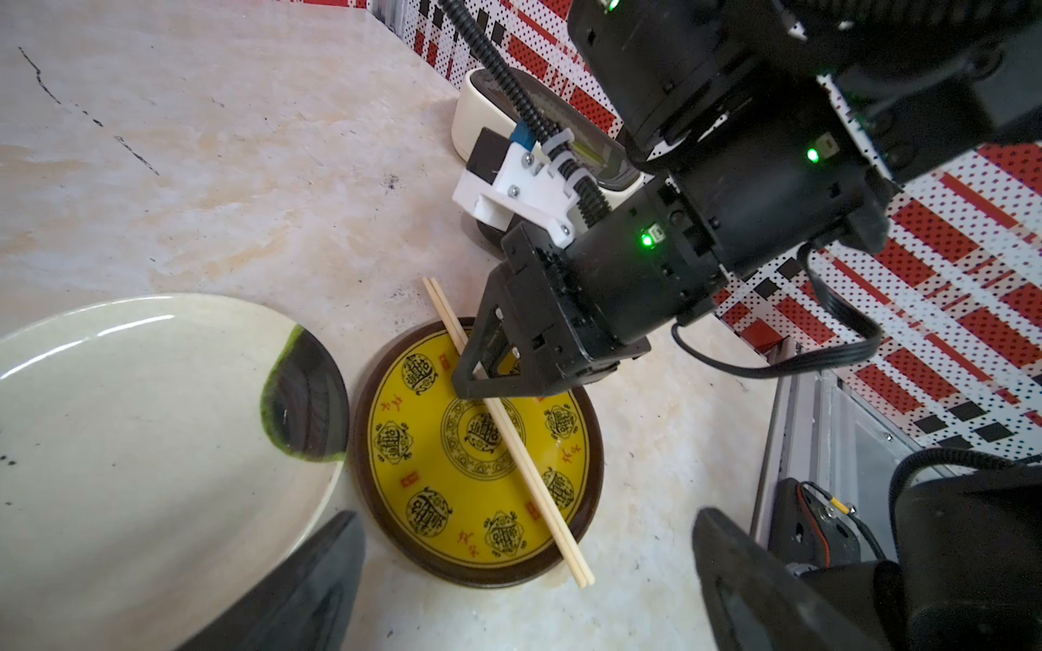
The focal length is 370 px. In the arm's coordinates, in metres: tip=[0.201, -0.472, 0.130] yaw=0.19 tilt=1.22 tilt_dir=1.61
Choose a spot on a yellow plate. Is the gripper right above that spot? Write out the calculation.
Yellow plate: pixel (445, 496)
Spot straight below the gripper: (434, 594)
Error right in the picture ≈ -0.002 m
Error up in the picture ≈ 0.040 m
Picture right, in the arm's axes = (cos(yaw), sin(yaw)) = (cos(0.19), sin(0.19)) = (0.982, 0.189)
Picture up, in the arm's axes = (-sin(yaw), cos(yaw)) = (-0.189, 0.982)
Move = error right × picture right + error up × picture up = -0.002 × (0.982, 0.189) + 0.040 × (-0.189, 0.982) = (-0.010, 0.039) m
New position = tip + move = (0.201, -0.472) + (-0.010, 0.039) = (0.191, -0.433) m
Length of the move = √((-0.010)² + 0.039²) = 0.040 m
Lined up (within 0.02 m)? 0.040 ≥ 0.02, so no
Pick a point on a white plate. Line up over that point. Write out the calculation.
White plate: pixel (140, 423)
Spot straight below the gripper: (434, 594)
Error right in the picture ≈ -0.146 m
Error up in the picture ≈ 0.053 m
Picture right, in the arm's axes = (cos(yaw), sin(yaw)) = (cos(0.19), sin(0.19)) = (0.982, 0.189)
Picture up, in the arm's axes = (-sin(yaw), cos(yaw)) = (-0.189, 0.982)
Move = error right × picture right + error up × picture up = -0.146 × (0.982, 0.189) + 0.053 × (-0.189, 0.982) = (-0.153, 0.024) m
New position = tip + move = (0.201, -0.472) + (-0.153, 0.024) = (0.048, -0.448) m
Length of the move = √((-0.153)² + 0.024²) = 0.155 m
Already lined up (within 0.02 m)? 0.155 ≥ 0.02, so no
